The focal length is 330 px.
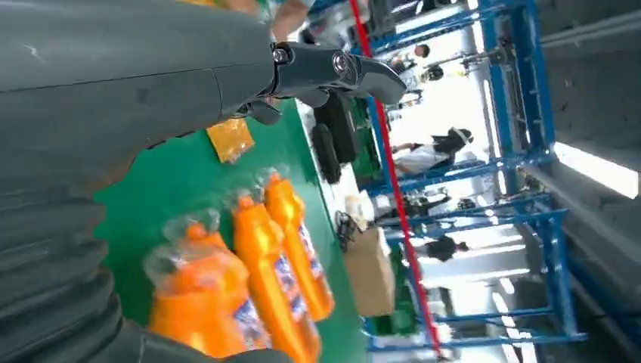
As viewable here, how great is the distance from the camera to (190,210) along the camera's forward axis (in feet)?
1.415

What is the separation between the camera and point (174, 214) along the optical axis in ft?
1.313

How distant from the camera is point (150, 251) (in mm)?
353

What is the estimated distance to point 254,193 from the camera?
19.71 inches

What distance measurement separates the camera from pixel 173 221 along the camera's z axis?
377 mm
